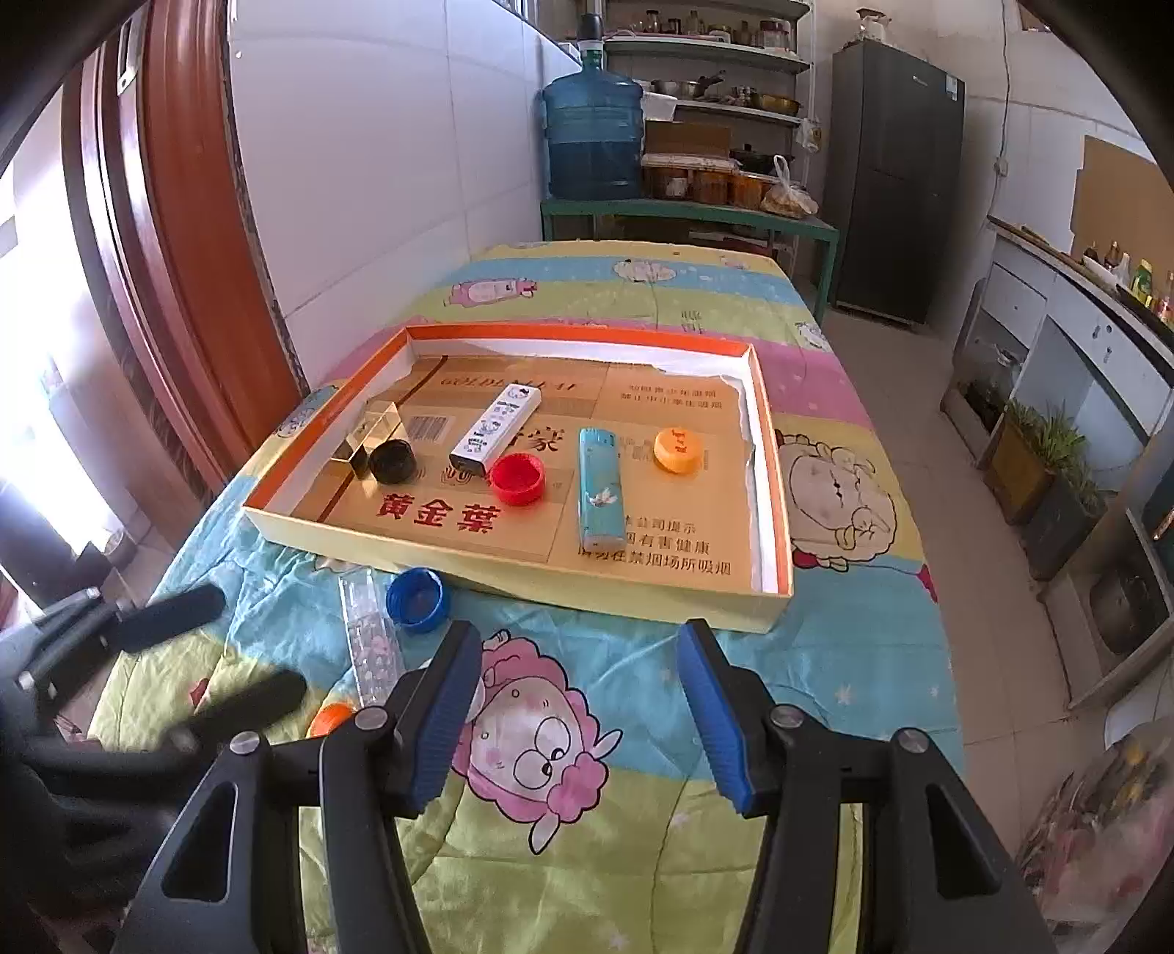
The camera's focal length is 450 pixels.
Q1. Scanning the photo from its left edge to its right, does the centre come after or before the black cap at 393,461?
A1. After

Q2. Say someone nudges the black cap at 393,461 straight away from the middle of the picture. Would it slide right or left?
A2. Left

